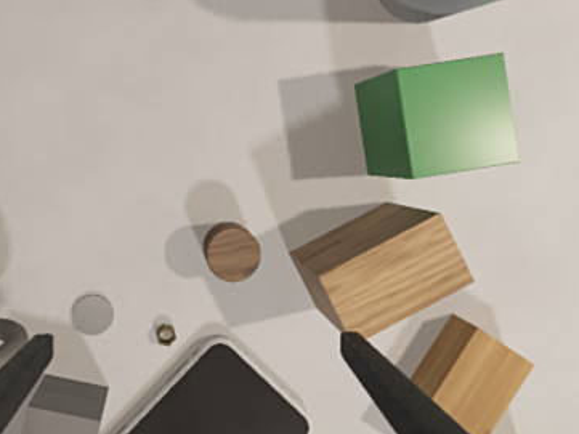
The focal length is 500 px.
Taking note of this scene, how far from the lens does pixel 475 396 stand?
0.937ft

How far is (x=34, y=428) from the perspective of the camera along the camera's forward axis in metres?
0.220

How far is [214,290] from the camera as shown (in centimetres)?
26.9

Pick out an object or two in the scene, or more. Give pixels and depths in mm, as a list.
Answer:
- cylinder (231, 252): 246 mm
- block (382, 268): 232 mm
- coin (93, 314): 252 mm
- nut (166, 341): 262 mm

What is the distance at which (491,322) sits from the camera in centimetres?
31.0

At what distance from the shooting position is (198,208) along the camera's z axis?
26.1 centimetres

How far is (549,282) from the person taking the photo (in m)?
0.315
